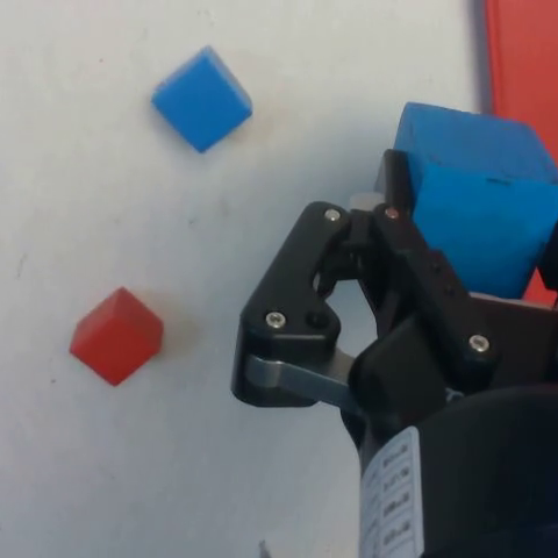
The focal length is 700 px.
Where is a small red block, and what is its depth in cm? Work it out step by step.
Pixel: (116, 337)
Opposite edges: (89, 366), (147, 308)
Size in the image = √((147 − 89)² + (366 − 308)²) = 82 px
Physical size ≈ 3.8 cm
Depth = focal length × physical size ÷ size in the image = 700 × 3.8 ÷ 82 = 32.4 cm
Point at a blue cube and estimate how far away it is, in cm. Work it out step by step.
Pixel: (201, 99)
Opposite edges: (172, 126), (233, 77)
Size in the image = √((233 − 172)² + (126 − 77)²) = 78 px
Physical size ≈ 3.2 cm
Depth = focal length × physical size ÷ size in the image = 700 × 3.2 ÷ 78 = 28.7 cm
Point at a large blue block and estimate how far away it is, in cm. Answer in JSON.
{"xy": [491, 191], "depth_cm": 20.3}
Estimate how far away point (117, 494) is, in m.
0.407
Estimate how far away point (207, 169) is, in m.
0.332
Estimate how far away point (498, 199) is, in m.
0.204
